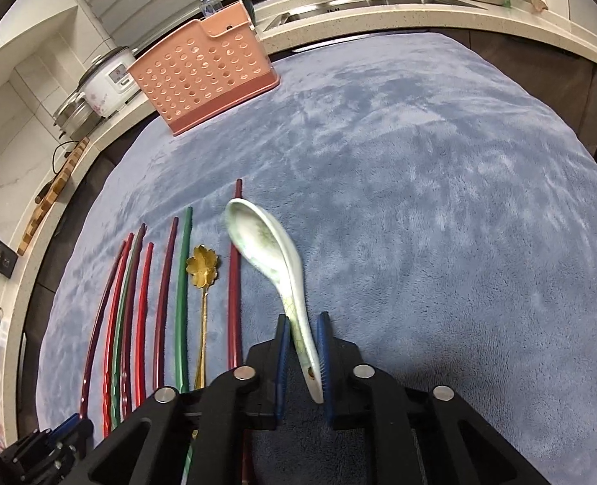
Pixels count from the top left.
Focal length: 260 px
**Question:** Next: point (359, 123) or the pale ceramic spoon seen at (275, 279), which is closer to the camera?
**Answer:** pale ceramic spoon seen at (275, 279)

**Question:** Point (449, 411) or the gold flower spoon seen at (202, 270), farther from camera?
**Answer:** gold flower spoon seen at (202, 270)

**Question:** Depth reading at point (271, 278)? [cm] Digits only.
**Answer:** 13.8

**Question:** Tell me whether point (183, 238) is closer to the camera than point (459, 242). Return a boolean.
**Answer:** false

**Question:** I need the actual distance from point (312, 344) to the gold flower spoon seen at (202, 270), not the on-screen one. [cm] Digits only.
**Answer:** 8.9

